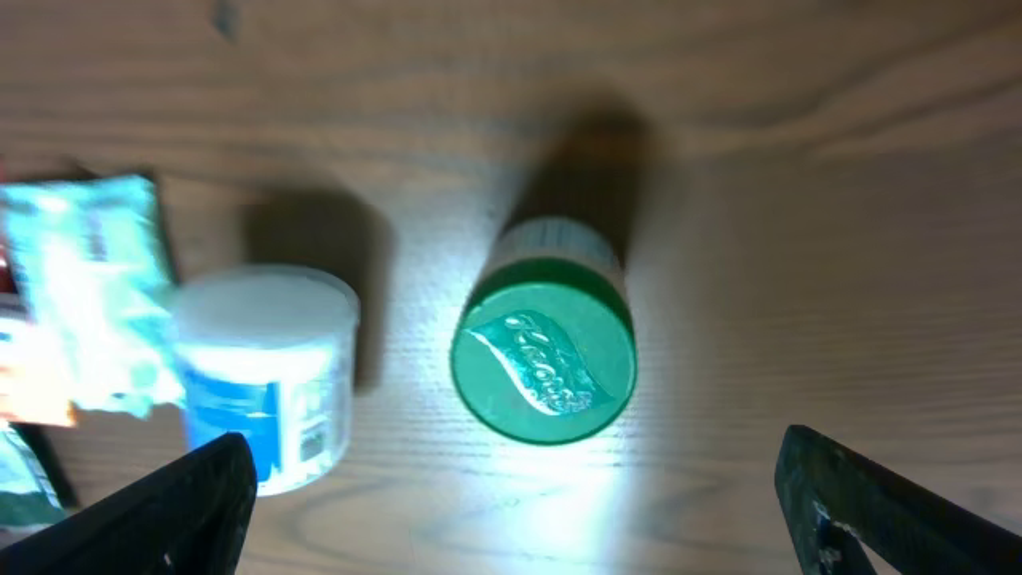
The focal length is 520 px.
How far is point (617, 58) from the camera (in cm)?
21.7
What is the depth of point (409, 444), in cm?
30.9
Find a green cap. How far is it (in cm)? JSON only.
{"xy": [545, 337], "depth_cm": 16.8}
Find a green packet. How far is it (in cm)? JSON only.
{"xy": [93, 281], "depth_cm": 26.4}
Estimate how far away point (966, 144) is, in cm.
21.3
